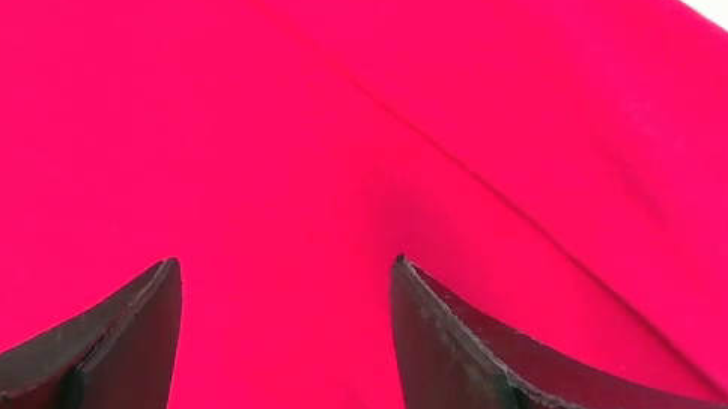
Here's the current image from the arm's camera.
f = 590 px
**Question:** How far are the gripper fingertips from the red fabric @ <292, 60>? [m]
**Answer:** The red fabric @ <292, 60> is 0.148 m away.

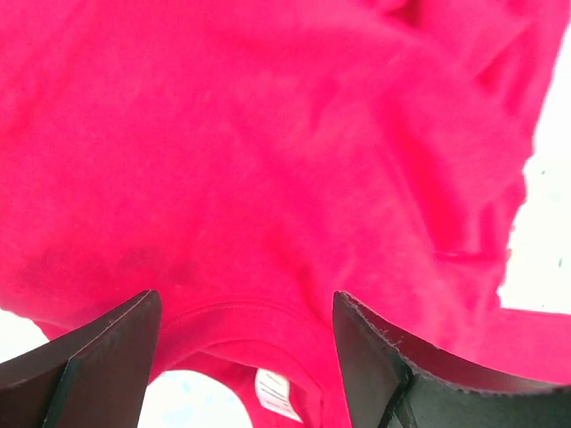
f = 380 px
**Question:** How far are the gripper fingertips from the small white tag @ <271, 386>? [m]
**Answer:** The small white tag @ <271, 386> is 0.114 m away.

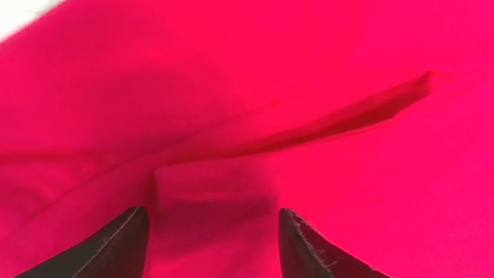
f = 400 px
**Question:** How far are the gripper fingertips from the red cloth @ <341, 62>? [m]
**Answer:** The red cloth @ <341, 62> is 0.073 m away.

